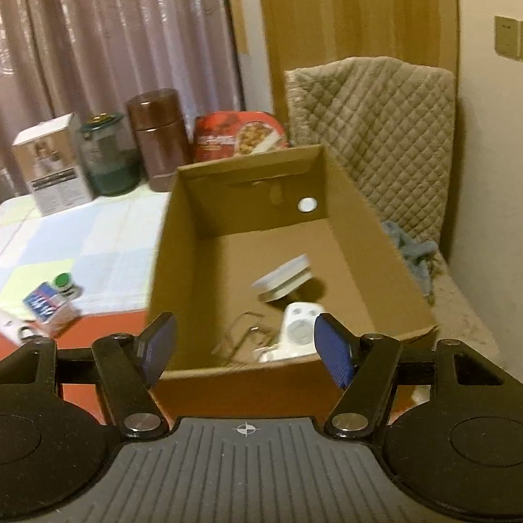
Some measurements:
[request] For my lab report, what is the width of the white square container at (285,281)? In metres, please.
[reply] I'd estimate 0.033 metres.
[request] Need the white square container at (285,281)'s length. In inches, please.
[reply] It measures roughly 2.9 inches.
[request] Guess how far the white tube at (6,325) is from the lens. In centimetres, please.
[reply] Its depth is about 43.6 centimetres.
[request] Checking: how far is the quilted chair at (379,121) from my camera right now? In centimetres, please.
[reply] Around 72.9 centimetres.
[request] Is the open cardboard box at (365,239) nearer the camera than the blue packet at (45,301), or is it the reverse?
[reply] The open cardboard box.
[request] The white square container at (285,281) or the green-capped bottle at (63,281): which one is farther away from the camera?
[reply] The green-capped bottle, it's more distant.
